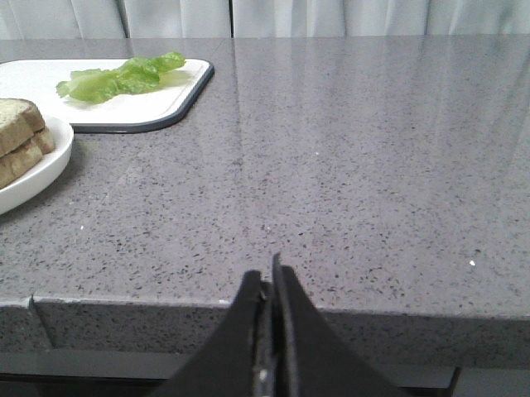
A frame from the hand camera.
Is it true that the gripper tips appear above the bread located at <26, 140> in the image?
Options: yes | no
no

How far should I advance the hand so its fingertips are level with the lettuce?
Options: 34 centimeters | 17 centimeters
34 centimeters

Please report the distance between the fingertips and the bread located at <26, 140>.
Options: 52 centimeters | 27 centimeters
27 centimeters

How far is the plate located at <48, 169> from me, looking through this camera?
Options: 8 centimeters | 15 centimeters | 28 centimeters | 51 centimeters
28 centimeters

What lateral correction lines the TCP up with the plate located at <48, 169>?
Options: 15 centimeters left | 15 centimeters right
15 centimeters left

